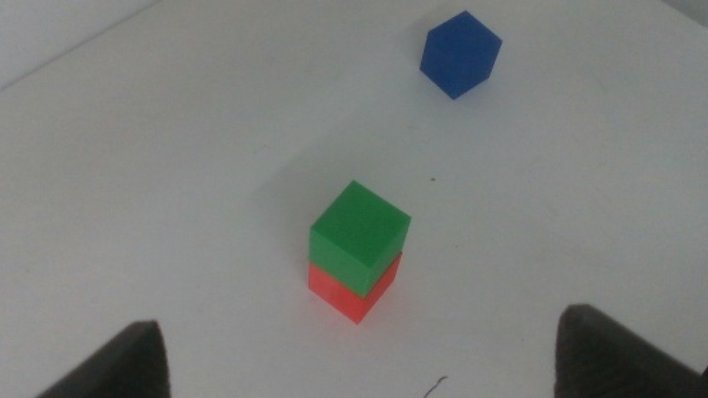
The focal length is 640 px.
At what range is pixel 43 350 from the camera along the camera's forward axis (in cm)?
49.3

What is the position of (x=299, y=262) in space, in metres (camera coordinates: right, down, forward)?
(-0.046, 0.053, 0.539)

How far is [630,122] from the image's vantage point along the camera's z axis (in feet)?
2.06

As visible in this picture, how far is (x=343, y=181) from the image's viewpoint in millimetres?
584

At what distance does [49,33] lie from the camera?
23.10 inches

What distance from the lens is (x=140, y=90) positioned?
0.63 meters

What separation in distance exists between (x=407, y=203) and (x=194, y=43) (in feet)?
0.94

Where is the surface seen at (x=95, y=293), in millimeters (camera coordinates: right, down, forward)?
(-208, 76, 519)

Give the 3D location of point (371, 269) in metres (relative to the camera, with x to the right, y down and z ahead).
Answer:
(0.012, 0.046, 0.421)

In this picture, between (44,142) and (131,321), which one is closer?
(131,321)

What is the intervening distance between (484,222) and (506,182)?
49 millimetres

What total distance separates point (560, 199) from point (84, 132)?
442mm

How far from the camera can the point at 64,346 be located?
0.49m

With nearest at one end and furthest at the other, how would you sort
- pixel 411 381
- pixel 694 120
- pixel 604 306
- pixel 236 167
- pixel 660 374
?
pixel 660 374 < pixel 411 381 < pixel 604 306 < pixel 236 167 < pixel 694 120

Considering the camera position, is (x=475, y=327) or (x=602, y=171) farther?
(x=602, y=171)

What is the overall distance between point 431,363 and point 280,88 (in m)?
0.31

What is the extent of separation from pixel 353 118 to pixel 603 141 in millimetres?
239

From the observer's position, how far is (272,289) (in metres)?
0.53

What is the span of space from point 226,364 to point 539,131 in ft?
1.18

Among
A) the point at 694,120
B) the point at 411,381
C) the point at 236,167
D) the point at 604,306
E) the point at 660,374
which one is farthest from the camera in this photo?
the point at 694,120

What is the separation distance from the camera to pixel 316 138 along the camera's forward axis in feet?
2.00

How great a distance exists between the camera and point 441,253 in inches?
21.51

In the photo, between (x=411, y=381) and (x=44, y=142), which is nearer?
(x=411, y=381)
